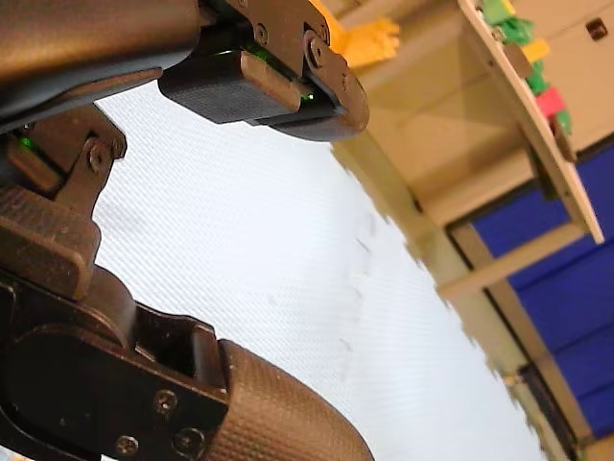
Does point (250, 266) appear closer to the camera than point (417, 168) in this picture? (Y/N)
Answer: Y.
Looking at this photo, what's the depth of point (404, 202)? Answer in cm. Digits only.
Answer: 240.6
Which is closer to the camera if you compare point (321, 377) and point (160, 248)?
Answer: point (160, 248)
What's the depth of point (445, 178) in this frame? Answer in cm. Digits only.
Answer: 247.5
